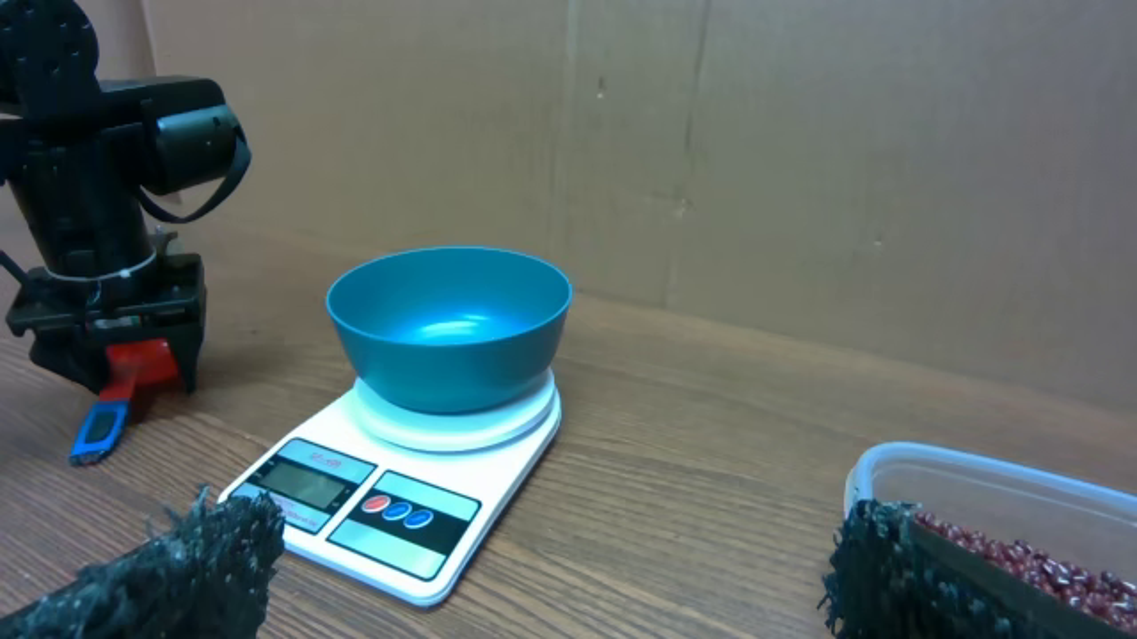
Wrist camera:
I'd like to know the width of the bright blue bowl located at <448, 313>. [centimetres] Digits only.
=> 13.6
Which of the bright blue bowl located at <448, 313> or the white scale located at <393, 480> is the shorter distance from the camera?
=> white scale
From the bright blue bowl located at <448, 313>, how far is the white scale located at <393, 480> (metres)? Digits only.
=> 0.169
